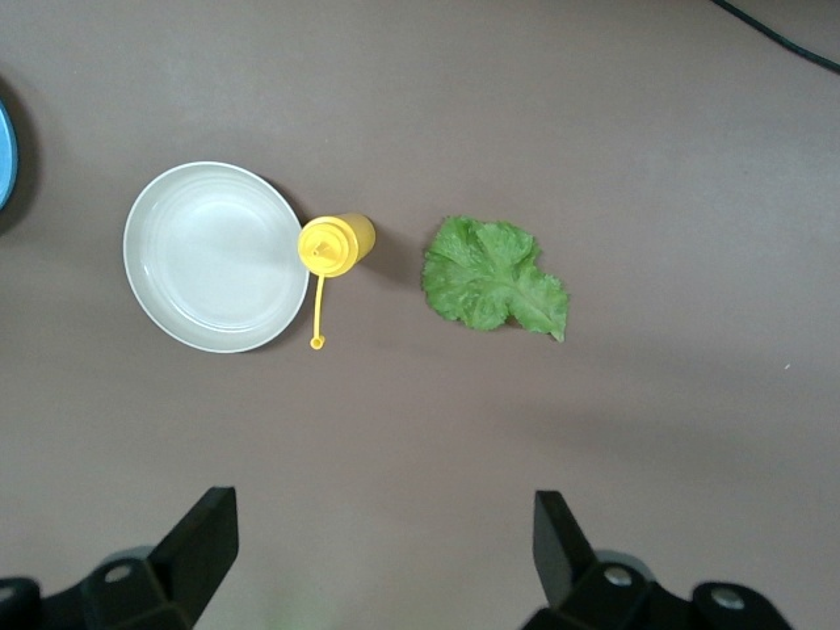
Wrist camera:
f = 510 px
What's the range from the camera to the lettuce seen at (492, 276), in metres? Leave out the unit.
0.52

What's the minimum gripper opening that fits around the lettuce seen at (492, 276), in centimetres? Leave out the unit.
15

